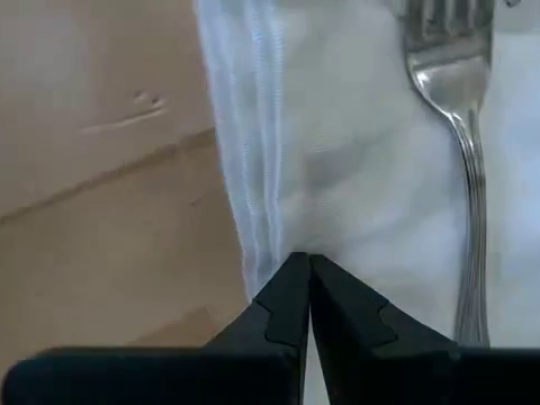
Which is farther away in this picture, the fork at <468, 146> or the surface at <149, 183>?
The fork at <468, 146>

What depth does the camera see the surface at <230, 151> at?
10.0 cm

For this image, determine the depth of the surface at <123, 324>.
11.1 cm

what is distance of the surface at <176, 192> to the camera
10.1 cm

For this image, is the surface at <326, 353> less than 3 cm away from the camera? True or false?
False

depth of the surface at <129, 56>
8.9 cm

